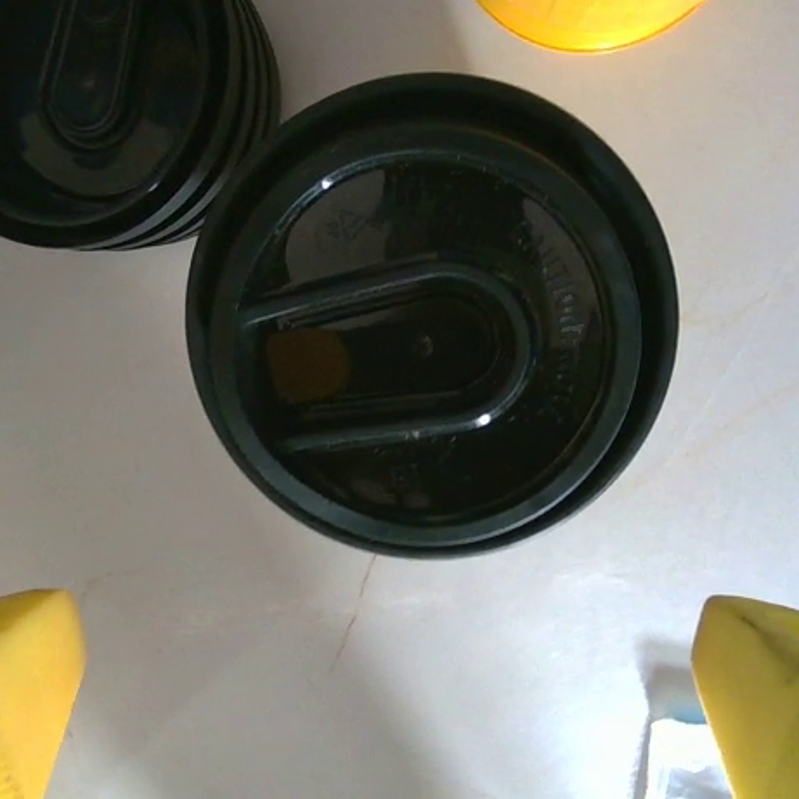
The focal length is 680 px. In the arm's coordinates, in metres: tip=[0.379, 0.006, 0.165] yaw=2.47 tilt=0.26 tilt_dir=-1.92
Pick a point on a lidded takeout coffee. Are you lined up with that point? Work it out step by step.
Lidded takeout coffee: pixel (432, 314)
Spot straight below the gripper: (404, 536)
Offset right in the picture: about 0.004 m
Offset up in the picture: about 0.040 m
Picture right, in the arm's axes = (cos(yaw), sin(yaw)) = (cos(2.47), sin(2.47)) = (-0.783, 0.622)
Picture up, in the arm's axes = (-sin(yaw), cos(yaw)) = (-0.622, -0.783)
Move = offset right * picture right + offset up * picture up = 0.004 * (-0.783, 0.622) + 0.040 * (-0.622, -0.783) = (-0.028, -0.029) m
New position = tip + move = (0.379, 0.006) + (-0.028, -0.029) = (0.351, -0.023) m
Length of the move = sqrt((-0.028)^2 + (-0.029)^2) = 0.040 m
Lined up (within 0.02 m)? 0.040 >= 0.02, so no
